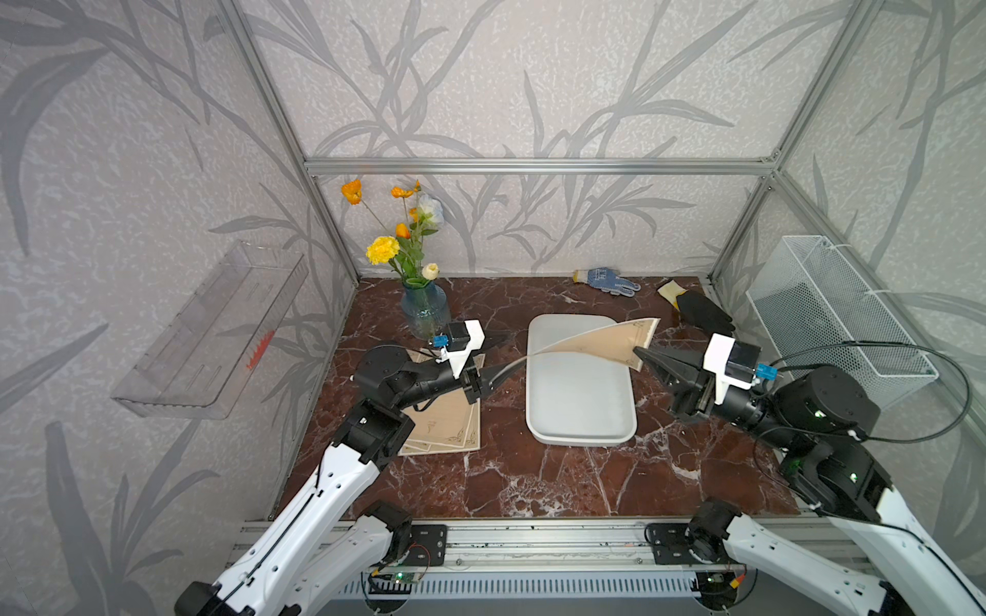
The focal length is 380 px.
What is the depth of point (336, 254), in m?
1.149
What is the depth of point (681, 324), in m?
1.113
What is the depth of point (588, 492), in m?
0.820
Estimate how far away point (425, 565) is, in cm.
72.3
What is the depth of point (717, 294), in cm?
124.7
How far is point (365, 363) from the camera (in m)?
0.483
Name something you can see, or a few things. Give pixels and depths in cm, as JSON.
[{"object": "glass vase with flowers", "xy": [426, 311], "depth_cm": 99.4}, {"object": "blue dotted work glove", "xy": [605, 279], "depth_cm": 120.6}]
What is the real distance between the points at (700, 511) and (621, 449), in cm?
21.7
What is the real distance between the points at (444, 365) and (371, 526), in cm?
32.2
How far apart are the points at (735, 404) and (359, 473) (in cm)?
46.1
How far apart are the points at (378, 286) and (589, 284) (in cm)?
67.8
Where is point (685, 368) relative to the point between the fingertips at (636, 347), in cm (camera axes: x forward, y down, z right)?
-3.9, 2.0, 4.6
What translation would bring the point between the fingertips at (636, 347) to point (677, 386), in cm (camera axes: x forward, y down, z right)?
-1.3, 4.8, 4.8
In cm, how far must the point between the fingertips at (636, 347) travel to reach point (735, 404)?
12.7
